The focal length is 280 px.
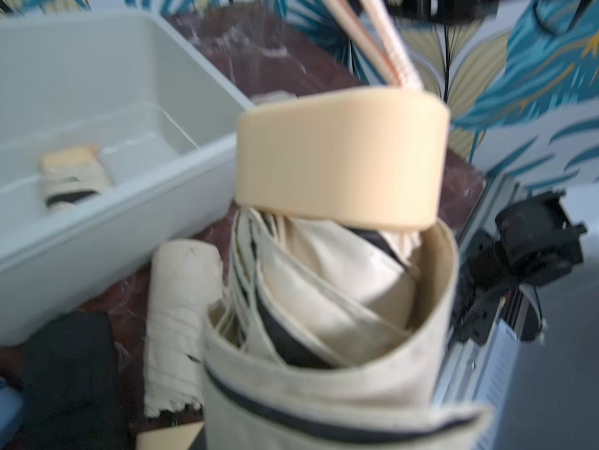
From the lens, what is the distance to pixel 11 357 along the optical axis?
0.825 ft

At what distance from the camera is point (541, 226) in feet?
1.044

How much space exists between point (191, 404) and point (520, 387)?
402 mm

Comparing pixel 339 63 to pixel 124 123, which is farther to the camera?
pixel 339 63

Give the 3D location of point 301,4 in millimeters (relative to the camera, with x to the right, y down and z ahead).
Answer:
(6, -532, 748)

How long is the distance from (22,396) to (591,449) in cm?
60.5

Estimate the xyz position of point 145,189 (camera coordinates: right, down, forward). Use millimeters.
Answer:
(-109, -23, 205)

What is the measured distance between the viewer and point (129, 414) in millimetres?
251

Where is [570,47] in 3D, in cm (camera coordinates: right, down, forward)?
(45.1, -27.6, 46.8)

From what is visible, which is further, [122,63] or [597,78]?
[597,78]

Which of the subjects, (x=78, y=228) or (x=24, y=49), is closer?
(x=78, y=228)

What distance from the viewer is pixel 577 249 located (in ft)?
0.990

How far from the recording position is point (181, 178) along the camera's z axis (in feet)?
0.731

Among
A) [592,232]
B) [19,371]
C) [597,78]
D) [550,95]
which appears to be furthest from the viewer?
[550,95]

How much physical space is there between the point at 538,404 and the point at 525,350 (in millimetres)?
65

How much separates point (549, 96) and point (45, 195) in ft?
2.554

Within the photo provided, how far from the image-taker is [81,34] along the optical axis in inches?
11.46

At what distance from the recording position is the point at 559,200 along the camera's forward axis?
1.057 ft

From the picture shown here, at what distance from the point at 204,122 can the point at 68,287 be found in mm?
206

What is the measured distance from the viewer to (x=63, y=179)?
313mm

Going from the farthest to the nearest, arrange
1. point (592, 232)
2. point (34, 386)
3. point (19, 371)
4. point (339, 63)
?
point (339, 63) > point (592, 232) > point (19, 371) > point (34, 386)

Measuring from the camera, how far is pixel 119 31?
0.310 metres

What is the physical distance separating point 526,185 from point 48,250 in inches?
31.05
